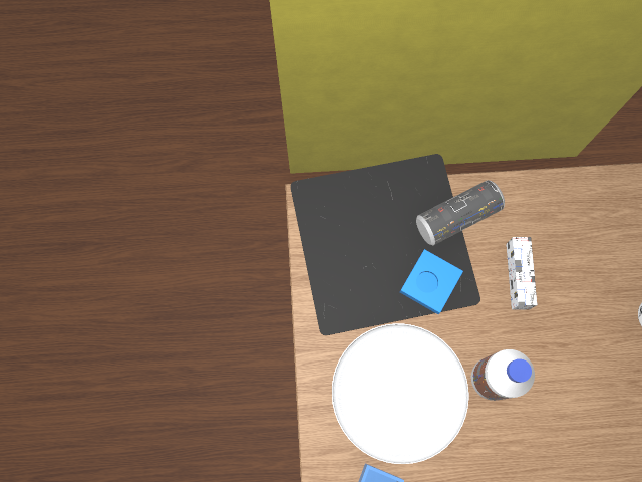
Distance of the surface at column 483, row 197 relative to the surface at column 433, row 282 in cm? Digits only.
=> 15
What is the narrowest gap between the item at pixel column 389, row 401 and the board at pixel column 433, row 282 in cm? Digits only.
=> 3
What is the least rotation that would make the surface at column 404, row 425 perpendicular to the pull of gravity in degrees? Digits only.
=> 0
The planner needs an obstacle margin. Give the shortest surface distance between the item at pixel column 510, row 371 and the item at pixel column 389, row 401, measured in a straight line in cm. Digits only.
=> 1
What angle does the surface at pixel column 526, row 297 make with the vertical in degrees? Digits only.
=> 90
